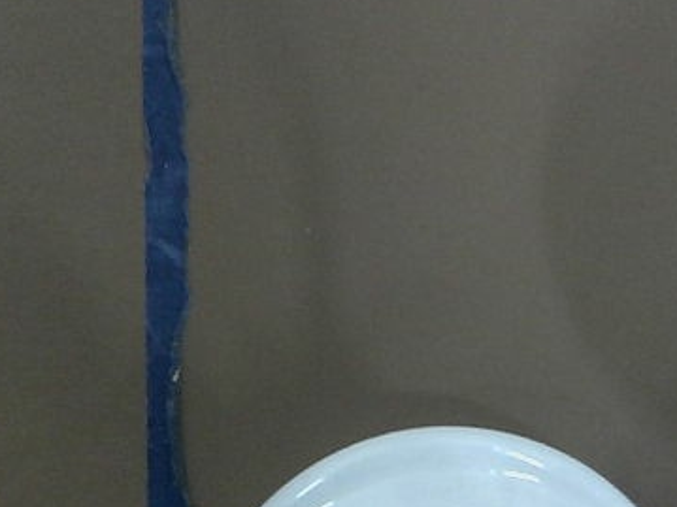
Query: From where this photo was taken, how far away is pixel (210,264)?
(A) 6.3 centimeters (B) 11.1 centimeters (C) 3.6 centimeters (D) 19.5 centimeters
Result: (D) 19.5 centimeters
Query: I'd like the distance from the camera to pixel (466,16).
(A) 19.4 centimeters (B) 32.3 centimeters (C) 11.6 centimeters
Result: (A) 19.4 centimeters
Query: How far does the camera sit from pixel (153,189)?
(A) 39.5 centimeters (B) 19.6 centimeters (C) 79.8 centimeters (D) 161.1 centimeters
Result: (B) 19.6 centimeters
